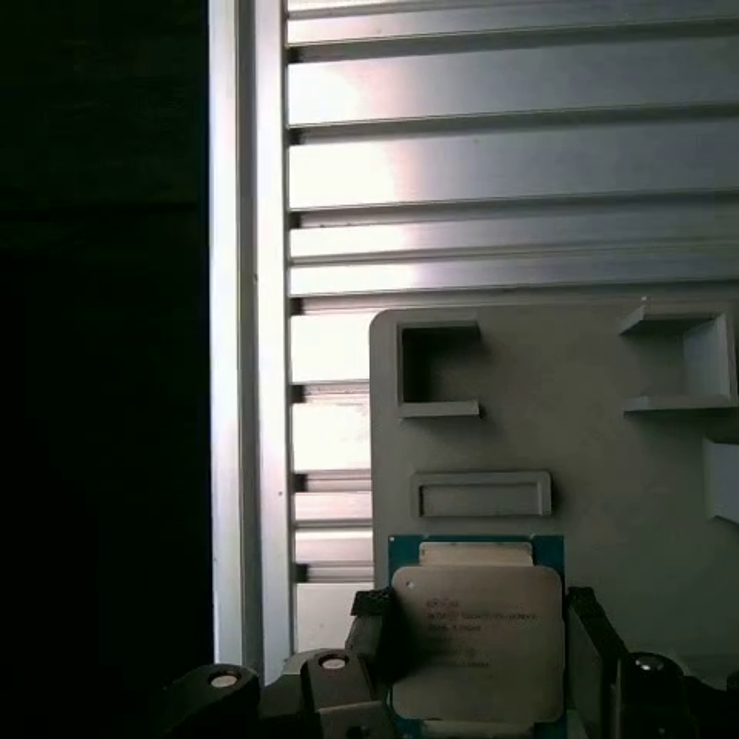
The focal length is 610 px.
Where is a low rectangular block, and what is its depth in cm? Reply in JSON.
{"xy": [482, 493], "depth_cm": 25.2}
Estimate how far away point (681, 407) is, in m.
0.220
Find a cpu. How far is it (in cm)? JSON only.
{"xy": [478, 644], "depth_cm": 14.9}
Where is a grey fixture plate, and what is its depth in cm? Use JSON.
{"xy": [613, 479], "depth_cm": 25.8}
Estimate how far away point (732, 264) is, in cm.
26.8
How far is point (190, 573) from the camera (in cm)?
112.3
